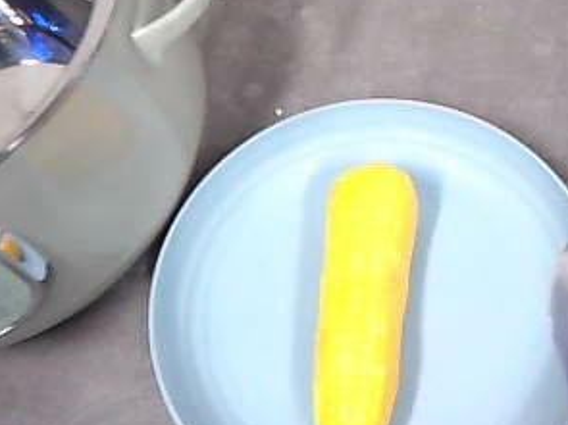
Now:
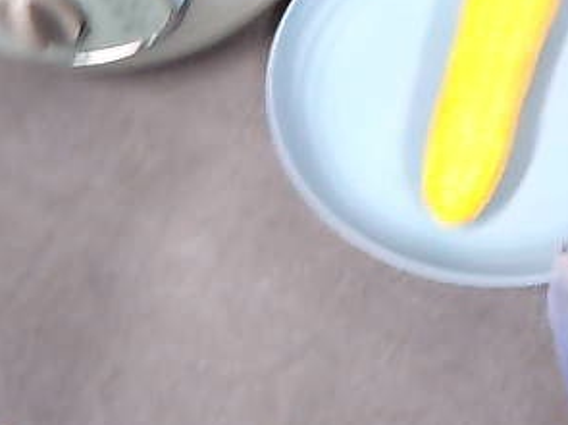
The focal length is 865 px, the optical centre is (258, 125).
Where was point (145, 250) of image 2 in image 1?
out of view
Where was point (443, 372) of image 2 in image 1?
out of view
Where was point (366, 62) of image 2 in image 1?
[248, 294]
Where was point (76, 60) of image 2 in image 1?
out of view
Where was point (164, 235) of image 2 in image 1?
out of view
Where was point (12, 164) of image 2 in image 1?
out of view
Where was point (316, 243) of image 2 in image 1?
out of view
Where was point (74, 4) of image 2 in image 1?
out of view
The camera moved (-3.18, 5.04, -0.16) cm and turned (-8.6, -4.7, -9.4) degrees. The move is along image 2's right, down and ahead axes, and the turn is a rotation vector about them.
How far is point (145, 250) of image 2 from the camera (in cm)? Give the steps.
In image 1: out of view, so can't triangulate
Depth by eye ≈ 41.3 cm
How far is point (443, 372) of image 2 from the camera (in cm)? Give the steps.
In image 1: out of view, so can't triangulate
Depth by eye ≈ 35.7 cm
